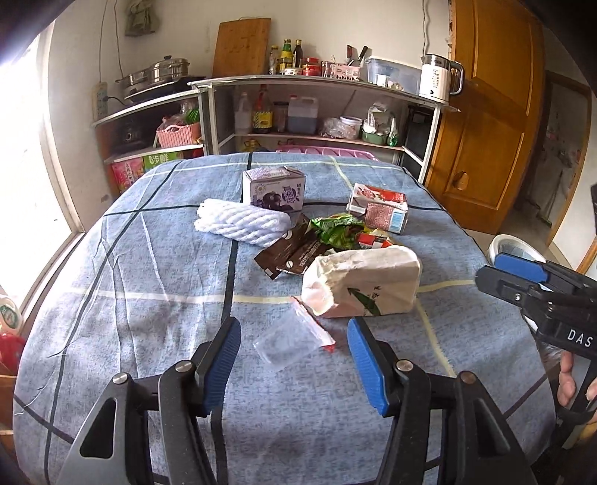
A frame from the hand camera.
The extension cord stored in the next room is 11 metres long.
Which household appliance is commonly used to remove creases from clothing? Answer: An iron
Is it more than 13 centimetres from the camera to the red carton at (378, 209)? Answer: Yep
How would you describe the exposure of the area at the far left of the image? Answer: The far left is overexposed by bright light coming in from outside.
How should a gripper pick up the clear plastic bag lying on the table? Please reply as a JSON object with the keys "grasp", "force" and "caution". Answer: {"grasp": "pinch a raised fold or edge", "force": "light", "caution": "avoid catching the cloth beneath it"}
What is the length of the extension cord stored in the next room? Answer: 11 metres
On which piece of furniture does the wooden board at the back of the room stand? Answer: The wooden board stands on top of the shelving unit against the wall.
